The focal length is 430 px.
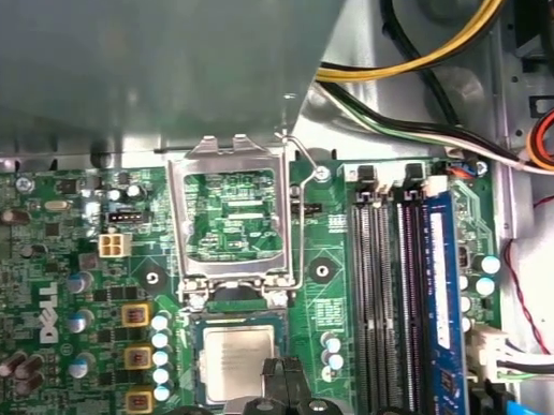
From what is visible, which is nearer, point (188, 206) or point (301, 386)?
point (301, 386)

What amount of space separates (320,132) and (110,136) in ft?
0.315

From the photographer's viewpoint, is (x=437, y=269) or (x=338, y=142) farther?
(x=338, y=142)

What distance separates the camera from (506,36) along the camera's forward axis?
0.684 ft

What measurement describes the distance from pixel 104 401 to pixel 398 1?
23.5cm

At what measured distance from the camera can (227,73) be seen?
10.7cm

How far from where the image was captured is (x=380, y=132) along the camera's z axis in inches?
7.63

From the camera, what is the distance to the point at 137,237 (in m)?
0.188

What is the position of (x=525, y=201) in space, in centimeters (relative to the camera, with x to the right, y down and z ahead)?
(11.8, -0.3, 20.5)

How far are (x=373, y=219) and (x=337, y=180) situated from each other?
0.024m

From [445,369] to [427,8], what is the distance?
0.561 feet

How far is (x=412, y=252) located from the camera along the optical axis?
18.8 centimetres

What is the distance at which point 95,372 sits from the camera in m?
0.183

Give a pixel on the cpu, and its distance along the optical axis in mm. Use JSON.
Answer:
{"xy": [235, 357], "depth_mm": 182}

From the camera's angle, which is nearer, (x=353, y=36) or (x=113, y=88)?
(x=113, y=88)

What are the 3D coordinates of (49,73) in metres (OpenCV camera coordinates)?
(-0.055, -0.033, 0.100)

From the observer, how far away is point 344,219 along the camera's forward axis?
0.637 ft

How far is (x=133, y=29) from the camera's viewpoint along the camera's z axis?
81 millimetres

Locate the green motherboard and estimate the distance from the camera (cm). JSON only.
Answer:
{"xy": [46, 268], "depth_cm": 18.4}
